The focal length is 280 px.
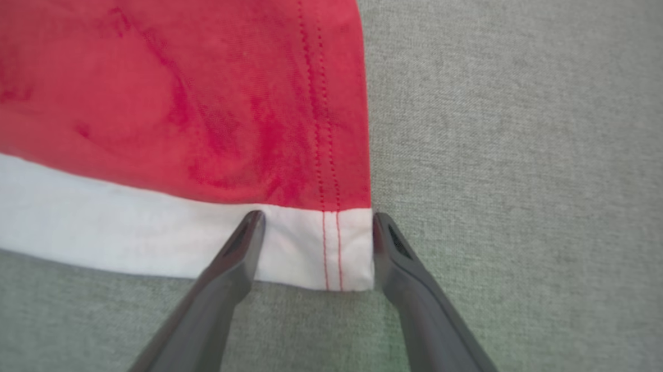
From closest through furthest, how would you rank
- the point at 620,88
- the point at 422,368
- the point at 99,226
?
1. the point at 422,368
2. the point at 99,226
3. the point at 620,88

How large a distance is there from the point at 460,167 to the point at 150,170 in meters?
0.12

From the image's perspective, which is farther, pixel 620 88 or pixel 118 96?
pixel 620 88

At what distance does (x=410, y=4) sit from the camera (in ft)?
0.45

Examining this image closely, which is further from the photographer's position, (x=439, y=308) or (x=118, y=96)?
(x=118, y=96)

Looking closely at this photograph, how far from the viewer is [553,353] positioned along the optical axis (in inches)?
3.25

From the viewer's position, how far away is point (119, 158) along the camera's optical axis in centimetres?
9.7

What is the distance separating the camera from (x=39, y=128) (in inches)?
3.75

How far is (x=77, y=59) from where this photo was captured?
10.7 centimetres

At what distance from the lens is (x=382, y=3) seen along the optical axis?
0.14 metres

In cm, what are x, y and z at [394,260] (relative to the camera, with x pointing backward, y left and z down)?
(-8.1, -1.9, 2.2)

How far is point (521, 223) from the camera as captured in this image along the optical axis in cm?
9.8

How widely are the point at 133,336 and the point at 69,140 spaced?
0.243 feet

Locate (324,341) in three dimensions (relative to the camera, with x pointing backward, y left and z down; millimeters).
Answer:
(-82, 2, 48)

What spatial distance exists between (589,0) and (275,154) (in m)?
0.20

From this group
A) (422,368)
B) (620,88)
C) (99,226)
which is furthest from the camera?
(620,88)

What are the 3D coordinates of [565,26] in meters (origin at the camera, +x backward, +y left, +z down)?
(-0.142, -0.119, -0.081)

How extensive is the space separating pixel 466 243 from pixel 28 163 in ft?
0.53

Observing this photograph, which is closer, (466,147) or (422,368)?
(422,368)

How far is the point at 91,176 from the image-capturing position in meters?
0.10

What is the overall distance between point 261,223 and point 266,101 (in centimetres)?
4.4

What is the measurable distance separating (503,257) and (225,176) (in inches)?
3.97

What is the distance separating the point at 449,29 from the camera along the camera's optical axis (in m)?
0.13
